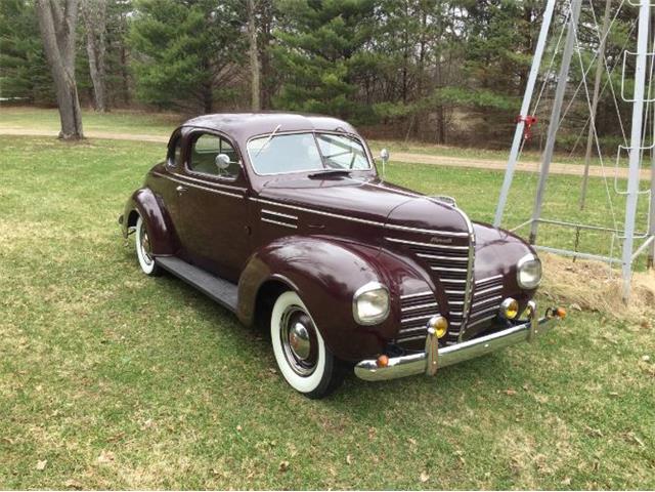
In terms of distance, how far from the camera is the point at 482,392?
3.81 m

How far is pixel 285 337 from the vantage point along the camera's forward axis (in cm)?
385

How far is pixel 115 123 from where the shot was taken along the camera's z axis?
29.4 m

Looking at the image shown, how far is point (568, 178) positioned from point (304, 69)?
13177 millimetres

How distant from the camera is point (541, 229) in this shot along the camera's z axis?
342 inches

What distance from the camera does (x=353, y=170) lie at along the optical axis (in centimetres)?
478

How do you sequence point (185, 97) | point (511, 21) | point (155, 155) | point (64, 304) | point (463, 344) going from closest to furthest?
point (463, 344), point (64, 304), point (155, 155), point (511, 21), point (185, 97)

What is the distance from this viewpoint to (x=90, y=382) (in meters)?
3.77

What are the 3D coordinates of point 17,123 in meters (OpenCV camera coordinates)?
(-15.55, -6.14, 27.12)

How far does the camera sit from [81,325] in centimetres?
462

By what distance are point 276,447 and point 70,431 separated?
4.11ft

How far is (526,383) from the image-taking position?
155 inches

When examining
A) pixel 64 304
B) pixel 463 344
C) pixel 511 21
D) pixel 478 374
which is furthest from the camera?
pixel 511 21

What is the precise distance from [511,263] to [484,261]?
0.69 ft

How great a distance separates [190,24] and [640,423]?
95.6 ft

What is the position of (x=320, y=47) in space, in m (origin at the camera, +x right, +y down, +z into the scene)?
(-0.29, -8.71, 23.77)

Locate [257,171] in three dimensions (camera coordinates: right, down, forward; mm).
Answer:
(-573, -607, 4418)

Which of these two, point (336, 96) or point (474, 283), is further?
point (336, 96)

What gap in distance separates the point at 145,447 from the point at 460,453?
72.3 inches

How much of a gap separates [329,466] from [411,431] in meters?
0.62

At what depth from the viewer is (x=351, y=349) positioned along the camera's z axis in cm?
318

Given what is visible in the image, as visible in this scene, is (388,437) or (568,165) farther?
(568,165)

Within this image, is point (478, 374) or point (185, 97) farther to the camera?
point (185, 97)
